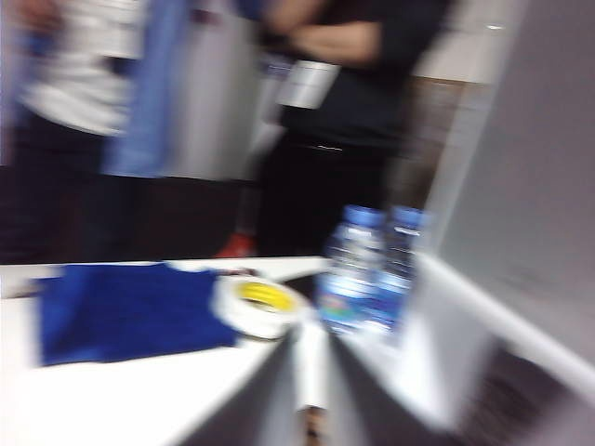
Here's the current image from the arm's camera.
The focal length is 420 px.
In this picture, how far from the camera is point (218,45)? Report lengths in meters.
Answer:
2.52 m
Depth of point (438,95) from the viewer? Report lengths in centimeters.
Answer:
156 cm
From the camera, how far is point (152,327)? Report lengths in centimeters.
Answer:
46 cm
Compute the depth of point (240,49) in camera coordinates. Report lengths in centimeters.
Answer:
256 cm
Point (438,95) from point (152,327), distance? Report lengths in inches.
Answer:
56 in
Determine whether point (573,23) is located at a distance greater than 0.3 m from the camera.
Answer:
no
